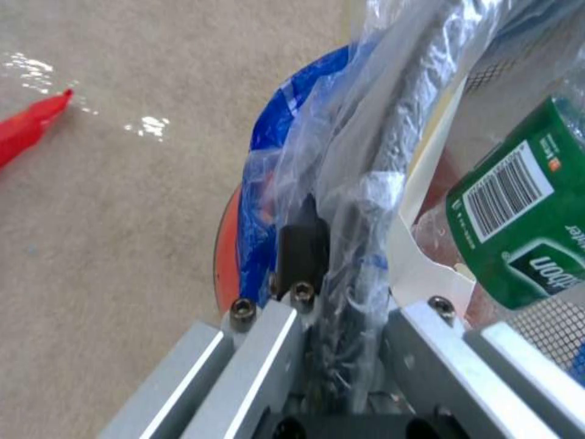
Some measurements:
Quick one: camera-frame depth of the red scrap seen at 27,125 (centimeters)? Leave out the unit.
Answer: 37.8
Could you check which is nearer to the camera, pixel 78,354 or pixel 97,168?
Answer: pixel 78,354
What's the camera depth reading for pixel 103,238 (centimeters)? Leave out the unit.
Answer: 39.8
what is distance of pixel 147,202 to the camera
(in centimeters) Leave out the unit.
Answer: 43.5
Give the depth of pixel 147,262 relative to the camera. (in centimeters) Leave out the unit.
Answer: 41.2
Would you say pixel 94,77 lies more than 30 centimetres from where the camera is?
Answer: yes
